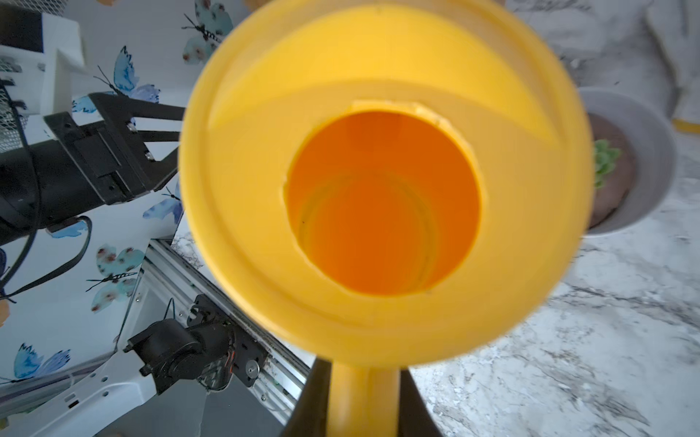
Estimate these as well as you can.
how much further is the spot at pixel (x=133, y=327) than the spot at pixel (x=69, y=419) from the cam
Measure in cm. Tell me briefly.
31.0 centimeters behind.
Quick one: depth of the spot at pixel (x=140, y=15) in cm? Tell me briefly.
That's 43.0 centimeters.
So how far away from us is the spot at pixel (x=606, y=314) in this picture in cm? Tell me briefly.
29.4 centimeters.
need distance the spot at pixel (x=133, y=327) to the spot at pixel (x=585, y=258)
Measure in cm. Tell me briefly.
I get 88.1 centimeters.
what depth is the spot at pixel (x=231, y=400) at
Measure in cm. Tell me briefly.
About 46.7 centimeters from the camera.
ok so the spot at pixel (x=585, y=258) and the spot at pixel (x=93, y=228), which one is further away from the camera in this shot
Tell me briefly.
I think the spot at pixel (x=93, y=228).
